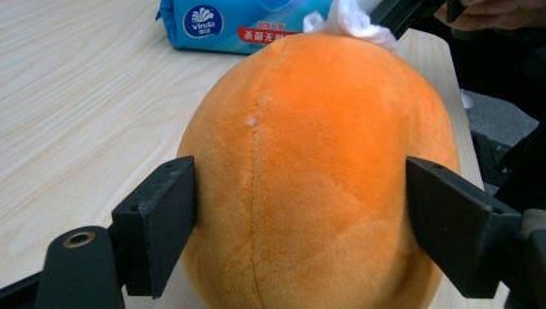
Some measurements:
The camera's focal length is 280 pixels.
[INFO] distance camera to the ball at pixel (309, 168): 8 centimeters
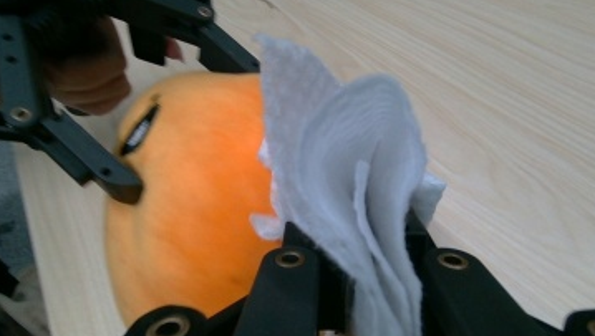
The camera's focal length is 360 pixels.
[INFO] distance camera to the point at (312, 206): 8 centimeters
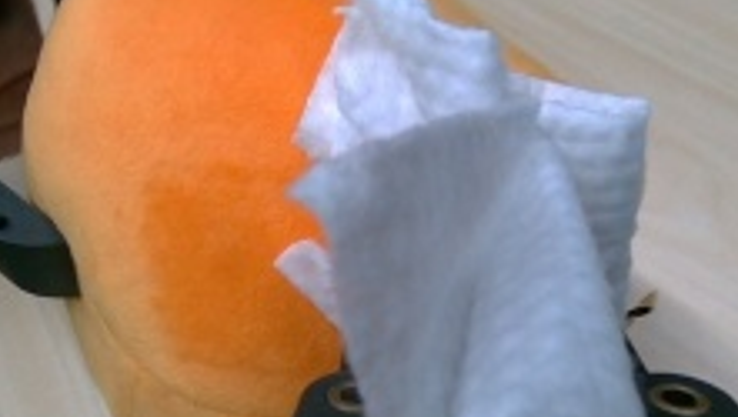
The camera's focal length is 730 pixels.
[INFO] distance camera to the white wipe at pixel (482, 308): 6 centimeters
